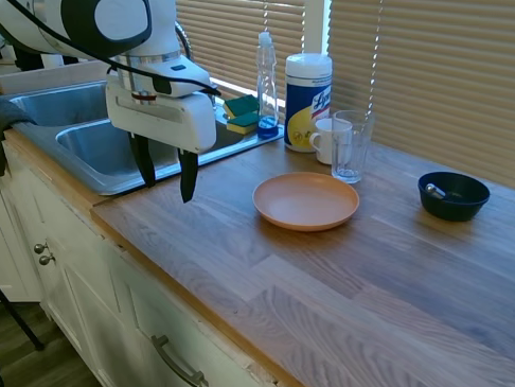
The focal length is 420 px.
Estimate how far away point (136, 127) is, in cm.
62.7
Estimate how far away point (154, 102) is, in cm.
57.9
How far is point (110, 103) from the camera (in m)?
0.638
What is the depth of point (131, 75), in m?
0.544
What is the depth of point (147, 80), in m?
0.539
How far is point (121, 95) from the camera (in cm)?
62.0
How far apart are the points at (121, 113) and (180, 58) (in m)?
0.139
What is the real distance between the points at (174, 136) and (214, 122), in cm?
6.2
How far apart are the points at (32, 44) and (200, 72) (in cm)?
19.7
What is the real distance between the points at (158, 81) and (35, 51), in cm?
15.1
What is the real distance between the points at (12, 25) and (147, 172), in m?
0.270
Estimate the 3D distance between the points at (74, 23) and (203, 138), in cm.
19.7
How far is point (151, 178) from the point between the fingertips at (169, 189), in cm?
4.0
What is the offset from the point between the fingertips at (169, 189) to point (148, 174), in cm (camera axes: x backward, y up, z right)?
-0.7, 2.5, -3.5
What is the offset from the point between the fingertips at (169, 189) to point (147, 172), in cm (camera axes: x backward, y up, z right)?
-0.4, 2.8, -3.6
